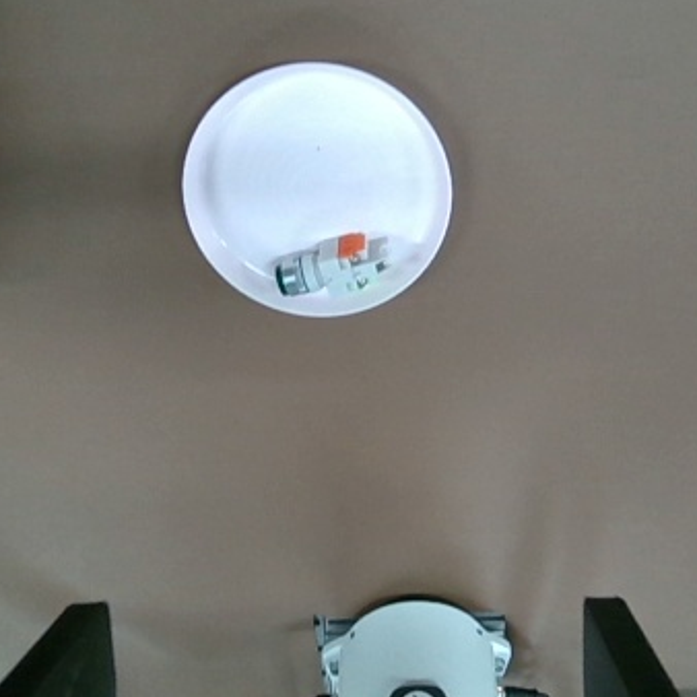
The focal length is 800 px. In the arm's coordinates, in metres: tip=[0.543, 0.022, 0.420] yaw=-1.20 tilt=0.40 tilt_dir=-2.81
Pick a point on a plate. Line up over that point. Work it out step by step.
Plate: pixel (310, 153)
Where the gripper would land: (387, 100)
Error right in the picture ≈ -0.053 m
Error up in the picture ≈ -0.036 m
Picture right, in the arm's axes = (cos(yaw), sin(yaw)) = (cos(-1.20), sin(-1.20)) = (0.362, -0.932)
Picture up, in the arm's axes = (-sin(yaw), cos(yaw)) = (0.932, 0.362)
Move = error right * picture right + error up * picture up = -0.053 * (0.362, -0.932) + (-0.036) * (0.932, 0.362) = (-0.053, 0.036) m
New position = tip + move = (0.543, 0.022) + (-0.053, 0.036) = (0.490, 0.058) m
Distance to move = sqrt((-0.053)^2 + 0.036^2) = 0.064 m
Already lined up (within 0.02 m)? 0.064 >= 0.02, so no
